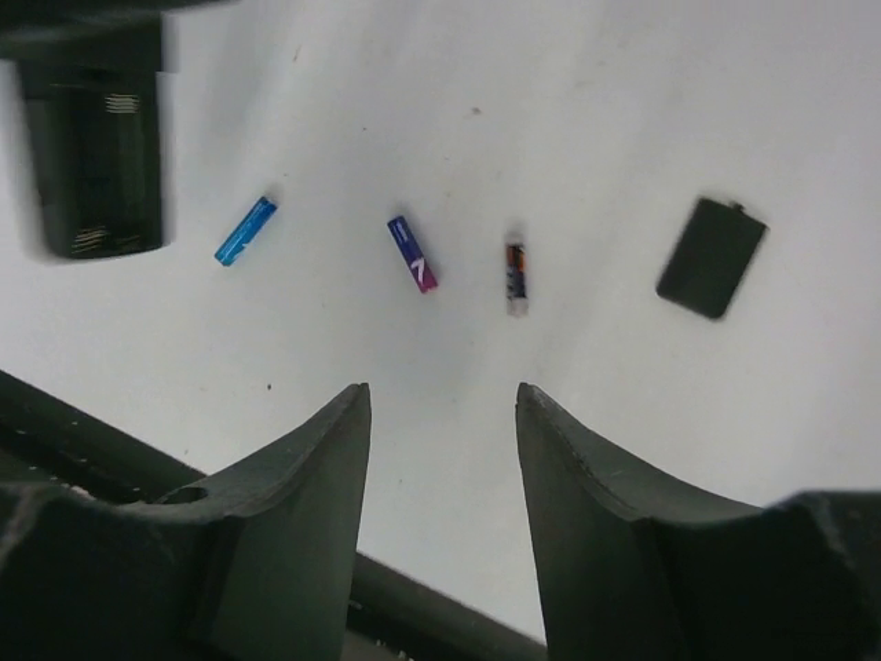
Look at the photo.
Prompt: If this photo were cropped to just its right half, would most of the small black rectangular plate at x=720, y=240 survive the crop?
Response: yes

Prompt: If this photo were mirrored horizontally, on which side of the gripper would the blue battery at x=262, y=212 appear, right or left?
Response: right

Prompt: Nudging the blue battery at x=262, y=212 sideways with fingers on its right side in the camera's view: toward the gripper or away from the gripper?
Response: away from the gripper

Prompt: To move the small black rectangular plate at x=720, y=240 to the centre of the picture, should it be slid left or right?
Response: left

